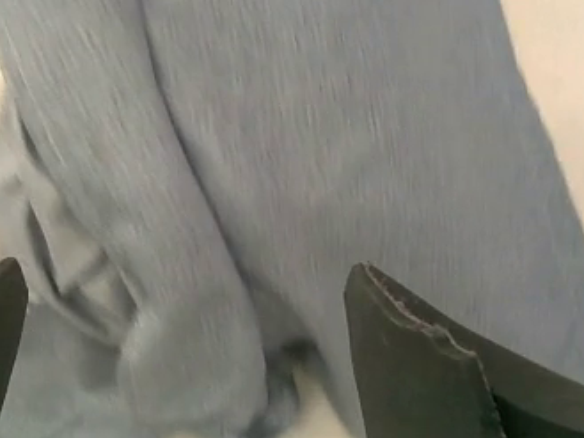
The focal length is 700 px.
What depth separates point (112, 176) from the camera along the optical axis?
23.1 cm

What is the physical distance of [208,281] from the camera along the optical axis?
9.71 inches

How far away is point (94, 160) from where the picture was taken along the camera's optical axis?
0.757ft

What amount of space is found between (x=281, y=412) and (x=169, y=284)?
0.120 m

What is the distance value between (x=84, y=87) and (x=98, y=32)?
0.021 metres

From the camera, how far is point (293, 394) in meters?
0.339

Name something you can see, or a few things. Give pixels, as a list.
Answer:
- cloth folds (249, 117)

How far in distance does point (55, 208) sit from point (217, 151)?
0.062 metres

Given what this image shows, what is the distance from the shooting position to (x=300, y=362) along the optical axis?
351 millimetres

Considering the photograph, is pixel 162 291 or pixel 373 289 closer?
pixel 373 289

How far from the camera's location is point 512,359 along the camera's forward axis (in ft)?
0.309

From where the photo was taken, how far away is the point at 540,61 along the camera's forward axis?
0.385 metres

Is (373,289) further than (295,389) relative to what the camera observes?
No

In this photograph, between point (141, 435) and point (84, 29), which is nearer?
point (84, 29)

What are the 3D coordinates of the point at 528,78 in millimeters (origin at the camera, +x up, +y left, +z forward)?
(75, -125, 384)

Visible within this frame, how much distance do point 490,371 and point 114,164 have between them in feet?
0.553

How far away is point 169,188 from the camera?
9.30 inches

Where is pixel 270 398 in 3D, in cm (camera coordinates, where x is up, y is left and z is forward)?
(-8.4, 1.0, 33.0)
